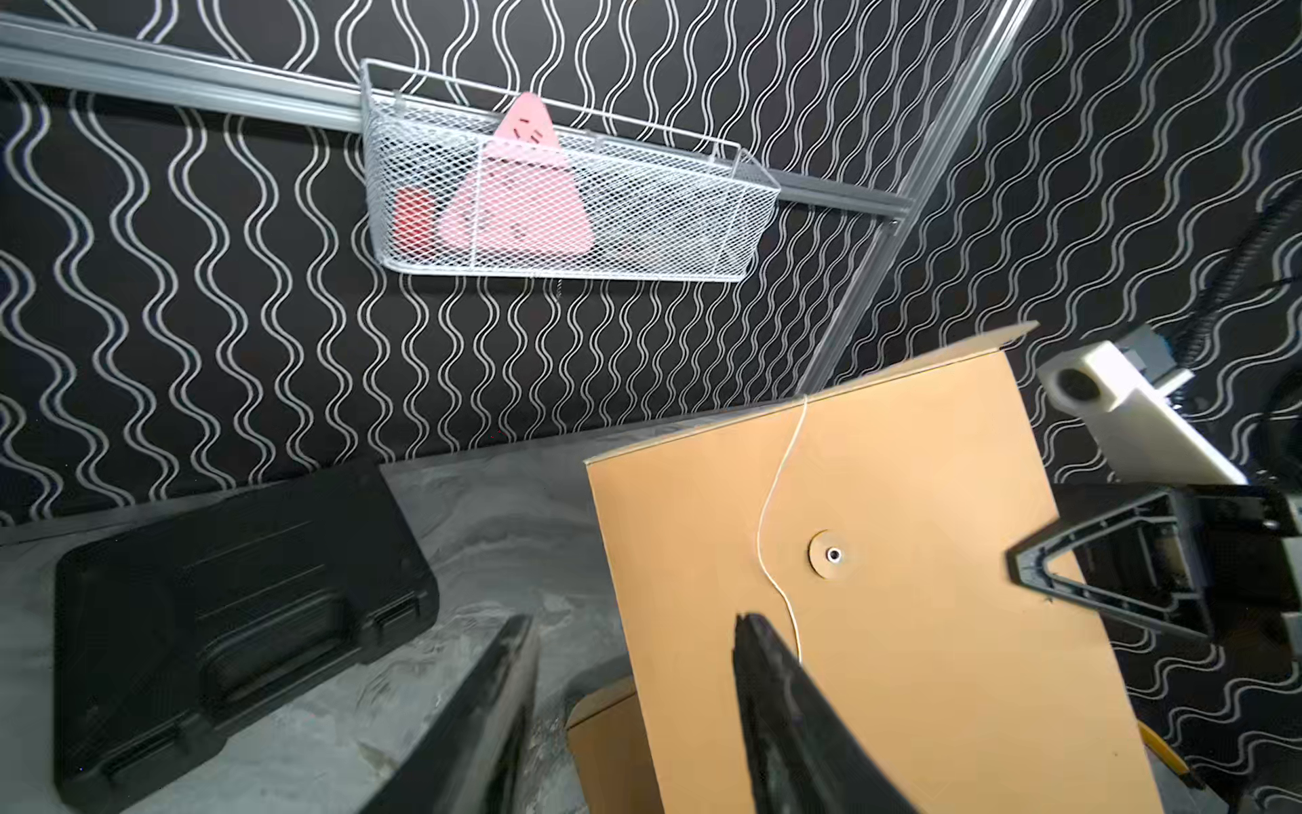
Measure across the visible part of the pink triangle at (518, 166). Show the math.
Real size ≈ 13.3 cm
Endpoints: (514, 251), (522, 94)
Size in the image = √((522 − 514)² + (251 − 94)²) = 157 px
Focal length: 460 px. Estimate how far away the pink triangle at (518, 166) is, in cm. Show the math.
Distance from the camera = focal length × real size ÷ size in the image = 460 × 13.3 ÷ 157 = 39.0 cm
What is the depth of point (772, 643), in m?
0.082
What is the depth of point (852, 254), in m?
0.859
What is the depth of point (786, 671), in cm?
7.5
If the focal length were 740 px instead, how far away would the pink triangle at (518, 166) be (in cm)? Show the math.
Distance from the camera = focal length × real size ÷ size in the image = 740 × 13.3 ÷ 157 = 62.7 cm
